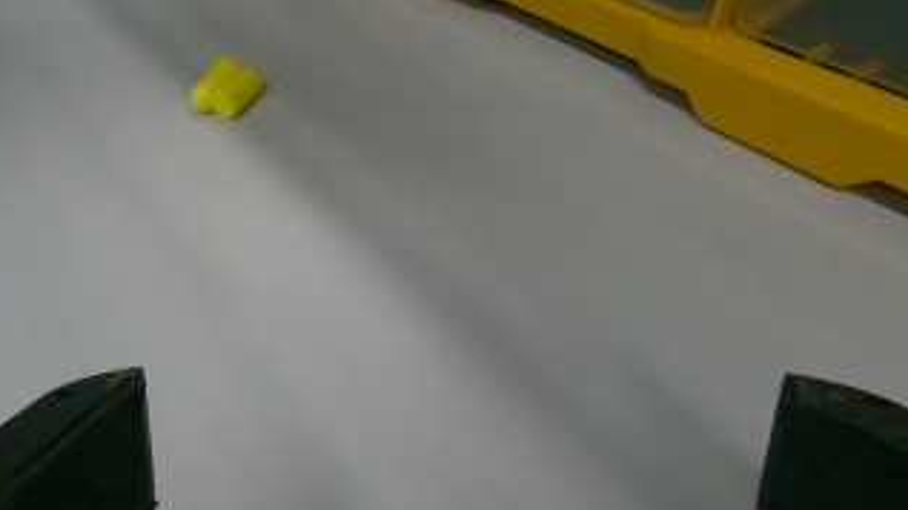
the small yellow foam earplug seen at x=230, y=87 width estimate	0.025 m
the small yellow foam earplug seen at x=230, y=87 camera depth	0.245 m
